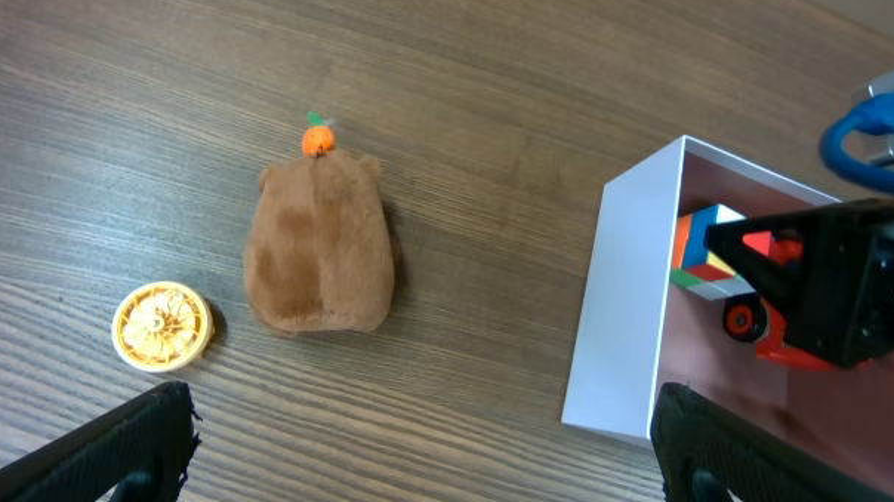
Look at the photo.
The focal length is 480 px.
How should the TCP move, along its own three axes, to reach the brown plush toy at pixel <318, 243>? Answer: left: 5.5 cm / down: 4.1 cm / forward: 15.1 cm
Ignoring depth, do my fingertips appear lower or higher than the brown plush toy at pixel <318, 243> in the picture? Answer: lower
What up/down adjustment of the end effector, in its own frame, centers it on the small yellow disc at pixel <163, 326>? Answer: down: 9.3 cm
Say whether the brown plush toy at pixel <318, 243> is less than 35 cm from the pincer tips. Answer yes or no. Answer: yes
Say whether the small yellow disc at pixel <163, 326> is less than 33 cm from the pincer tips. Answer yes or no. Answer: yes
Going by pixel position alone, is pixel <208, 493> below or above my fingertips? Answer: below
